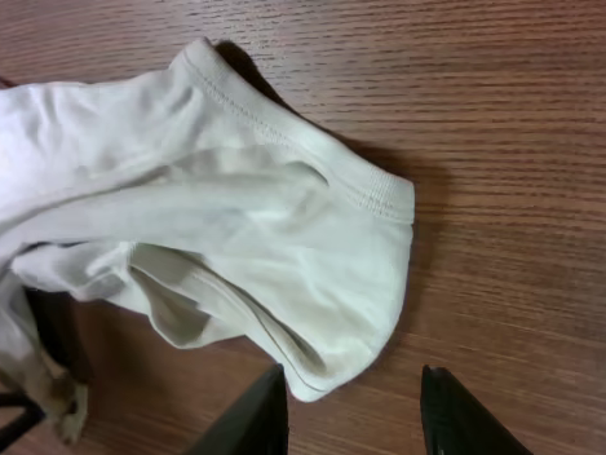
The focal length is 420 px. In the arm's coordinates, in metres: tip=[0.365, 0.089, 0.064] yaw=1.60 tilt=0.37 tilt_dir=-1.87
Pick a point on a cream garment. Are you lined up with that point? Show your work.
Cream garment: pixel (159, 198)
Spot straight below the gripper: (432, 266)
Error right in the picture ≈ -0.128 m
Error up in the picture ≈ 0.017 m
Picture right, in the arm's axes = (cos(yaw), sin(yaw)) = (cos(1.60), sin(1.60)) = (-0.029, 1.000)
Picture up, in the arm's axes = (-sin(yaw), cos(yaw)) = (-1.000, -0.029)
Move = error right × picture right + error up × picture up = -0.128 × (-0.029, 1.000) + 0.017 × (-1.000, -0.029) = (-0.013, -0.128) m
New position = tip + move = (0.365, 0.089) + (-0.013, -0.128) = (0.352, -0.039) m
Distance to move = √((-0.013)² + (-0.128)²) = 0.129 m
Lined up (within 0.02 m)? 0.129 ≥ 0.02, so no
